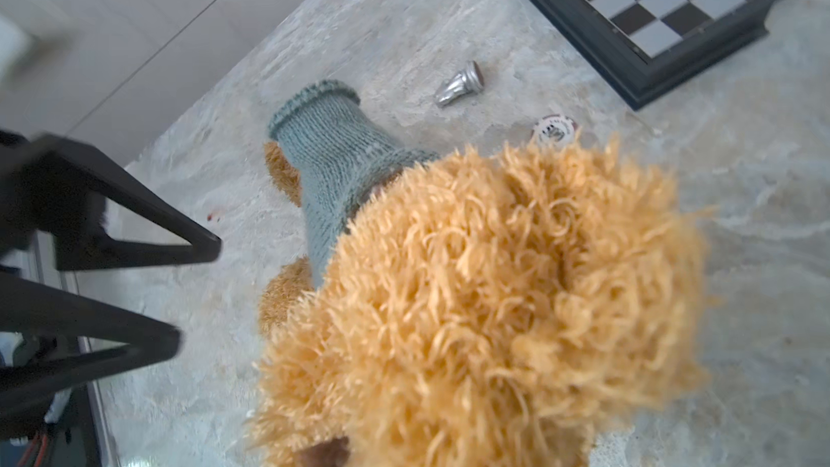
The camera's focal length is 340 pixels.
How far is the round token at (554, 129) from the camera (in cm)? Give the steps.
True size ≈ 3.9 cm
Edges: (533, 128), (577, 131)
Apparent size = sqrt((577 - 533)^2 + (131 - 128)^2) = 44 px
Depth = focal length * true size / apparent size = 340 * 3.9 / 44 = 30.1 cm
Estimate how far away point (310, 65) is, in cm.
45.6
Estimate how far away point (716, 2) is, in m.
0.274
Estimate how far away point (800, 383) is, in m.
0.207
